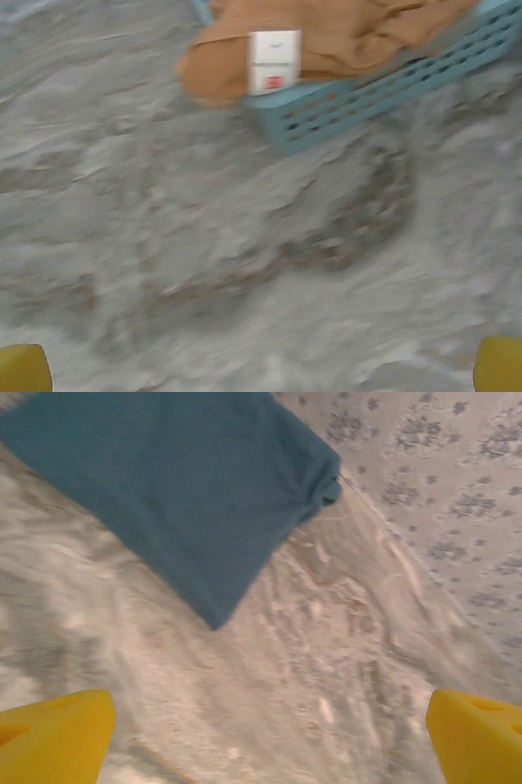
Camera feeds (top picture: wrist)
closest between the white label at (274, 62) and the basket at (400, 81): white label
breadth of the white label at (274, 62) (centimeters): 2.8
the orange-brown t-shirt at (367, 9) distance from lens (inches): 10.1
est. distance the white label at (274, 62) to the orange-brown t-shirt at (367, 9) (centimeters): 6.7
